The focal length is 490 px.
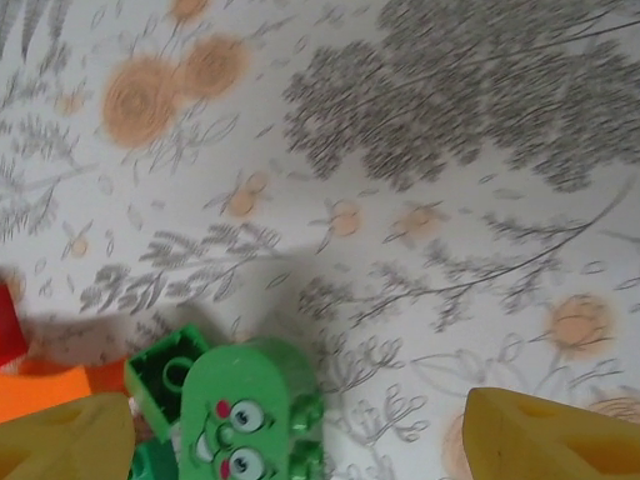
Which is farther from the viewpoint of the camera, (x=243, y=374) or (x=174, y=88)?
(x=174, y=88)

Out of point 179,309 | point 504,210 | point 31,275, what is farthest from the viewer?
point 31,275

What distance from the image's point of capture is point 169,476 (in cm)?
20.1

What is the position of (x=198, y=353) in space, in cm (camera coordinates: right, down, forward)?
(-5.1, 4.7, 20.3)

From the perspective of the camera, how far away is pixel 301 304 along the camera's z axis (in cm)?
20.5

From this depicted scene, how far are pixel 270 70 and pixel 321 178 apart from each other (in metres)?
0.056

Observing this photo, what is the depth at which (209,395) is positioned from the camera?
160 millimetres

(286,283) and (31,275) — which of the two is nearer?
(286,283)

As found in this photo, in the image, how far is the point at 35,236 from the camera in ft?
0.800

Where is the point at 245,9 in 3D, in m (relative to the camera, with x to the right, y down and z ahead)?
(-0.035, -0.109, 0.225)

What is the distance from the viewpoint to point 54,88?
25.0 centimetres

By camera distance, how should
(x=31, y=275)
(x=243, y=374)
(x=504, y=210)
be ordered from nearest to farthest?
1. (x=243, y=374)
2. (x=504, y=210)
3. (x=31, y=275)

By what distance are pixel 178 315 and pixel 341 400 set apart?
3.22 inches

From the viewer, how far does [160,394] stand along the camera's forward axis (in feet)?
0.619

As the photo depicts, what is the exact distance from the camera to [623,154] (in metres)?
0.179

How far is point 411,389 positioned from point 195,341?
3.52 inches

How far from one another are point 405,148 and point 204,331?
0.384ft

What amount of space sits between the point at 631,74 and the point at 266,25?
0.149 meters

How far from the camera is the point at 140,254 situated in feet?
0.744

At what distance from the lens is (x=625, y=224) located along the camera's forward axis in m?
0.177

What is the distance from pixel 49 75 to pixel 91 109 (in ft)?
0.122

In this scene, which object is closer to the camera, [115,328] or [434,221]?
[434,221]

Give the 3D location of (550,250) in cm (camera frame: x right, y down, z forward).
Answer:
(8.4, 0.4, 18.3)
